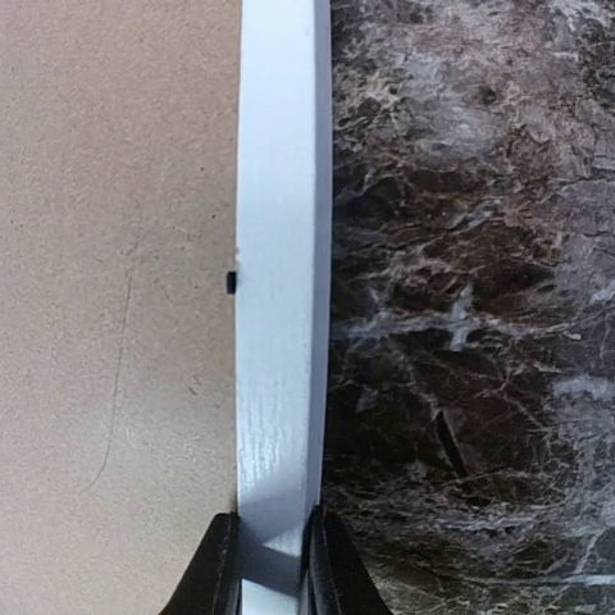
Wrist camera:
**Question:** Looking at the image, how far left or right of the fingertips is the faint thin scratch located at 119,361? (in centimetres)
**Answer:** left by 3.9 centimetres

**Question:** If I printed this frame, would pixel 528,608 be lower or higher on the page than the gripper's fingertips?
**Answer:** lower

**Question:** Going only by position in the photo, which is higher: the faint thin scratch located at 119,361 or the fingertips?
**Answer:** the faint thin scratch located at 119,361

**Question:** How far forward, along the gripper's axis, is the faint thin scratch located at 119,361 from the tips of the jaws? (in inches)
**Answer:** about 1.1 inches

